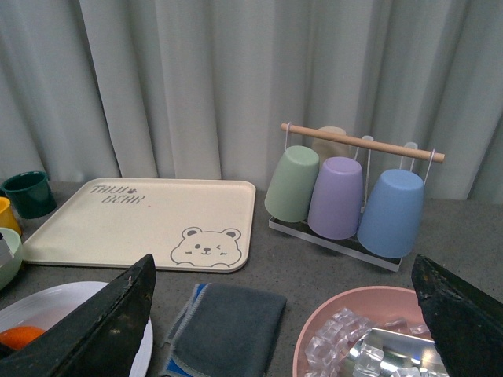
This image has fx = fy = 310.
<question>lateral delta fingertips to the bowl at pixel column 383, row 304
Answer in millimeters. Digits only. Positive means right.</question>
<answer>129</answer>
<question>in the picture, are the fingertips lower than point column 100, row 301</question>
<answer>no</answer>
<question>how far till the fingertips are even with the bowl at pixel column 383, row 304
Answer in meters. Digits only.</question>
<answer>0.148</answer>
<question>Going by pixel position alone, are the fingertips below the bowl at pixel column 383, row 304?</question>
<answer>no</answer>
